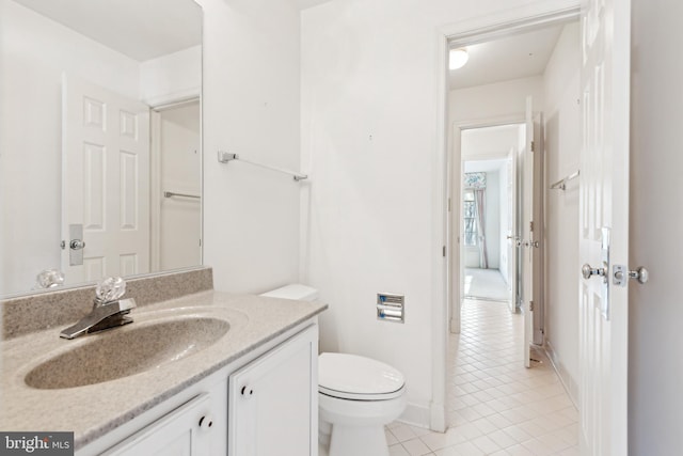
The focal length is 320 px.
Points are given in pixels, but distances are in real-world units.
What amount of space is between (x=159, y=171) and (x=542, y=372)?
9.28 ft

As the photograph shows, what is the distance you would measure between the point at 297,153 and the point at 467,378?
198 cm

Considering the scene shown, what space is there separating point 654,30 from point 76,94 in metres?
1.81

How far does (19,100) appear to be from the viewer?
2.72 ft

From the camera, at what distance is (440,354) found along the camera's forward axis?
5.70ft

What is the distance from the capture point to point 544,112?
2.93 m

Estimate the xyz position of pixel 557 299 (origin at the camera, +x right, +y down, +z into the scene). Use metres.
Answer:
(1.68, 0.56, 2.52)

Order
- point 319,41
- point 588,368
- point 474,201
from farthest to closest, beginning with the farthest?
point 474,201, point 319,41, point 588,368

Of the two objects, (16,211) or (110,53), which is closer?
(16,211)

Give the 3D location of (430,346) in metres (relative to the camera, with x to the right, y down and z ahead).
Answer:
(0.48, 0.64, 1.75)

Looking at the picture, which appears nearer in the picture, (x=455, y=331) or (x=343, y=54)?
(x=343, y=54)

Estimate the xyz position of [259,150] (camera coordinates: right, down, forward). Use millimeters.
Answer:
(-435, -415, 1729)

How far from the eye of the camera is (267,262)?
1795mm

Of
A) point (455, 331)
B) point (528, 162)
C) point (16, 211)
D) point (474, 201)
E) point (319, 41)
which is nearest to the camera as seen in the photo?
point (16, 211)

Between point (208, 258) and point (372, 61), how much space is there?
55.7 inches

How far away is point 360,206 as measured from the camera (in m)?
1.92

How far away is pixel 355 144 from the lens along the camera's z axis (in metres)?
1.93

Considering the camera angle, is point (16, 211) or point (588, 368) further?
point (588, 368)

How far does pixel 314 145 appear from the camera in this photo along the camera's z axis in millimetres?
2043

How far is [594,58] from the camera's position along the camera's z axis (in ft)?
3.87

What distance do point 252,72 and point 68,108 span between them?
0.94m

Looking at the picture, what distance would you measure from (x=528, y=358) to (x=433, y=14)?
2460 mm

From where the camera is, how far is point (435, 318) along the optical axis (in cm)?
174
